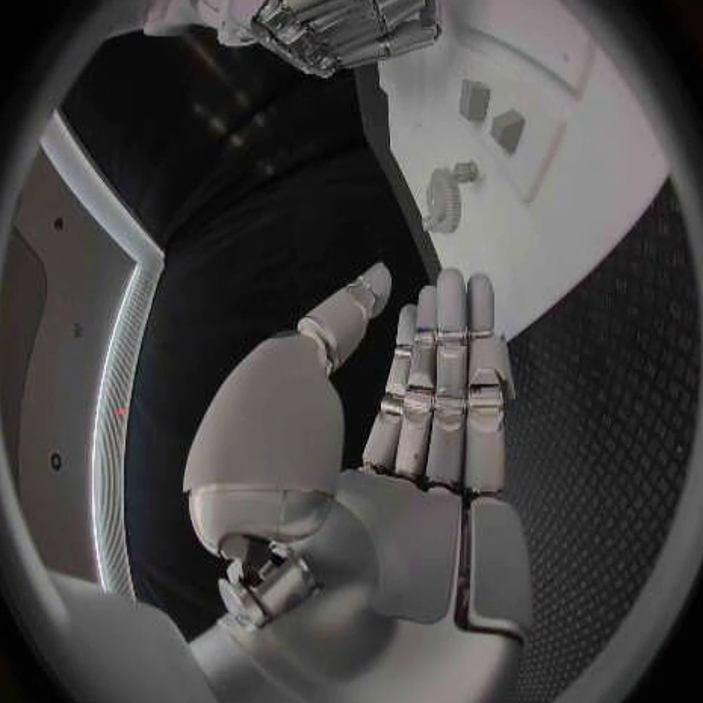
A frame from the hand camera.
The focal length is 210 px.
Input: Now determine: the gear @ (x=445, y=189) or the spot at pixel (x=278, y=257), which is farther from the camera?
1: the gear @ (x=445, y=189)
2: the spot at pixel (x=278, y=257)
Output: 2
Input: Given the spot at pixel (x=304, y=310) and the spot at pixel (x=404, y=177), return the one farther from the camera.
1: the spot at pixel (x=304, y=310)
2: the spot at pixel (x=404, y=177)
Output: 1
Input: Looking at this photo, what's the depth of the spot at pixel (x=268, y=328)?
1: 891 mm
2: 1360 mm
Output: 1
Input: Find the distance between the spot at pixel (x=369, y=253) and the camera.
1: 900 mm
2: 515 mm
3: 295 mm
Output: 1
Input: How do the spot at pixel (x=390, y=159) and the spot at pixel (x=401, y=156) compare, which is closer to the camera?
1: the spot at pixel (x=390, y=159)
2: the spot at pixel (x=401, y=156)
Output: 2
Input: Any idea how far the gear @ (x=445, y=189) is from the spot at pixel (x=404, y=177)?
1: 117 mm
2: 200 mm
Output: 2
